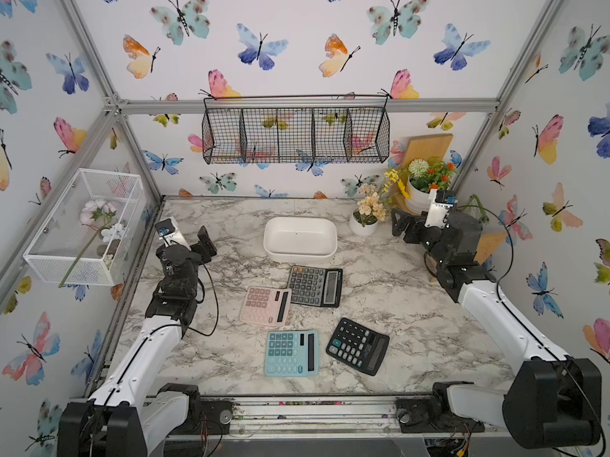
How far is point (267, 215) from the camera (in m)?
1.186
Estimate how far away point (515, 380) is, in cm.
44.0
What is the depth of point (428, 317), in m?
0.922
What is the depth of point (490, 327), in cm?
51.9
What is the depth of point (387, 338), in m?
0.844
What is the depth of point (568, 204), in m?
0.738
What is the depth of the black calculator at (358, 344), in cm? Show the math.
True size ≈ 14.2 cm
Endpoints: (333, 332), (382, 357)
Apparent size = √((382 - 333)² + (357 - 332)²) = 55 px
Focal length ≈ 310 px
Distance = focal length × true size / apparent size = 310 × 14.2 / 55 = 80.0 cm
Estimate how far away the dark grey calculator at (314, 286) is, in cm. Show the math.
True size ≈ 17.0 cm
Endpoints: (286, 284), (341, 287)
Apparent size = √((341 - 286)² + (287 - 284)²) = 55 px
Distance = focal length × true size / apparent size = 310 × 17.0 / 55 = 95.8 cm
